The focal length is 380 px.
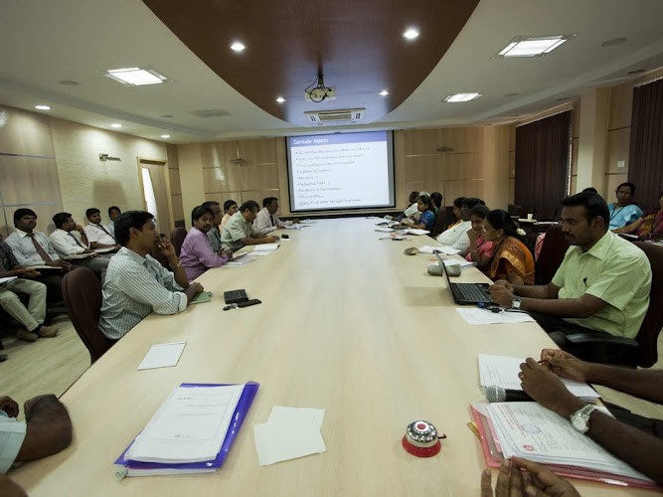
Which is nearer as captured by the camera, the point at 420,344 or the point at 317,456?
the point at 317,456

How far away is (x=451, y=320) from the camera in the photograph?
177cm

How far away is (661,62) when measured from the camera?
4454 millimetres

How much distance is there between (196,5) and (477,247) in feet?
9.65

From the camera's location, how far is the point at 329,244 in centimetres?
430

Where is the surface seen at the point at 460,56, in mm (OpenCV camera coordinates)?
(1414, -2103, 4091)

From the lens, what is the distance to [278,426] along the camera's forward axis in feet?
3.41

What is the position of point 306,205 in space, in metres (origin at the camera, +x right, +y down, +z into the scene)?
(-0.63, -1.11, 9.63)

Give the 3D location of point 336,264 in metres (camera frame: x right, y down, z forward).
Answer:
(0.04, 0.14, 3.16)

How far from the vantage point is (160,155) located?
8916 mm

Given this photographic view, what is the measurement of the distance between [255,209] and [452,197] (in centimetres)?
605

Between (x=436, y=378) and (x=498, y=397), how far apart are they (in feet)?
0.69

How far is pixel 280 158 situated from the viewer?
9.54m

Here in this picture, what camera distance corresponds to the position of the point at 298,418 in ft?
3.51

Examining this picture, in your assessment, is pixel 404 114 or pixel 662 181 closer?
pixel 662 181

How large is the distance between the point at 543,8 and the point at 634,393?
3.11m

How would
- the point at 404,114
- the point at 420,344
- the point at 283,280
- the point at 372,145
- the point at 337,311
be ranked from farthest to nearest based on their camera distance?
1. the point at 372,145
2. the point at 404,114
3. the point at 283,280
4. the point at 337,311
5. the point at 420,344

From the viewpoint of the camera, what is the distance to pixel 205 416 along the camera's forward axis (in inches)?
41.7

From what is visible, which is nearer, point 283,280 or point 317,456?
point 317,456

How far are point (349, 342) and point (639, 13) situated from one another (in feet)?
12.9

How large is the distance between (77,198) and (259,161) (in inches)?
175

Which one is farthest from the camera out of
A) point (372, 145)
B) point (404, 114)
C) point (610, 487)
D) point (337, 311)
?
point (372, 145)

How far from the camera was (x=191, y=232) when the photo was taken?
360cm
